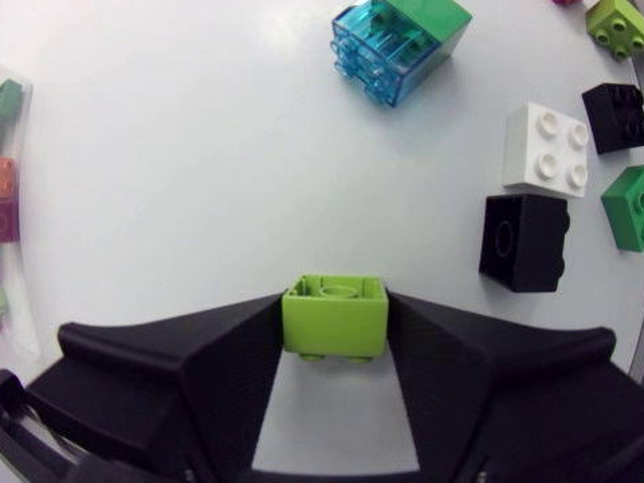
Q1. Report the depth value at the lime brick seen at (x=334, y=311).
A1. 8.8 cm.

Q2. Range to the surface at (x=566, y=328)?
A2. 10.9 cm.

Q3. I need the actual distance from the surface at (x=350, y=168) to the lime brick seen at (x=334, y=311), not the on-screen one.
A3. 5.5 cm.

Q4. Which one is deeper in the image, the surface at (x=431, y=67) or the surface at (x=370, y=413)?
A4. The surface at (x=370, y=413).

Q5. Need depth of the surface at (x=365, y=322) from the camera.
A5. 8.7 cm.

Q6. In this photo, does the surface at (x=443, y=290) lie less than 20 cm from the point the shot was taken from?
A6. Yep.

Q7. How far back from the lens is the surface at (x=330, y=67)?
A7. 10.9 cm.

